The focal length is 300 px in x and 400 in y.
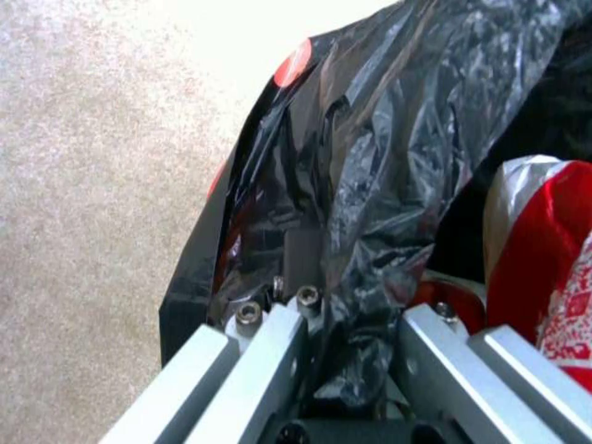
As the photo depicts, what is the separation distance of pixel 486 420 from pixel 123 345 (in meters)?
0.378

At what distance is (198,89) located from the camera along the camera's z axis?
1.755 ft

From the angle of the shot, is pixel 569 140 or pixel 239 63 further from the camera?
pixel 239 63

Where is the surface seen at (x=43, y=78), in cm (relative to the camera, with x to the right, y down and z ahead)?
(-35.3, -15.0, 41.6)

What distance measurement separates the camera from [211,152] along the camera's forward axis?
0.500 m

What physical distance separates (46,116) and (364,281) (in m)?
0.486

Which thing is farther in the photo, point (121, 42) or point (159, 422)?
point (121, 42)

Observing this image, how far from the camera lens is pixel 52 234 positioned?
1.160 ft

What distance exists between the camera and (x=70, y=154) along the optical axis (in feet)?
1.297

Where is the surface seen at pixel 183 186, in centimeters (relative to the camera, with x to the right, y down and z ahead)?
(-17.0, -4.0, 45.4)

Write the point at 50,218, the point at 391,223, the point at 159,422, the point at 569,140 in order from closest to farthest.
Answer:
the point at 159,422
the point at 391,223
the point at 569,140
the point at 50,218

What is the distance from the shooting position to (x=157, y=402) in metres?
0.069

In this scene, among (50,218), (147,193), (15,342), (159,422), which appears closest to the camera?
(159,422)

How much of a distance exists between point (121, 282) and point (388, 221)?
374 mm

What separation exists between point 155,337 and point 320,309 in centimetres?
33.2

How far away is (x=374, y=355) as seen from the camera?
0.086 meters

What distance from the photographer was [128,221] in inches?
15.72

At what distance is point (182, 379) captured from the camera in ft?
0.243

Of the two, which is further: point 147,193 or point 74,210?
point 147,193

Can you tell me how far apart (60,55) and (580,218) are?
588 mm

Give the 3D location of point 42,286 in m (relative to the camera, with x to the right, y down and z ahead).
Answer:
(-0.283, 0.055, 0.331)

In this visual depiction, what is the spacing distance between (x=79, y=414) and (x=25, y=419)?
0.043m

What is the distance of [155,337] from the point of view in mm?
365
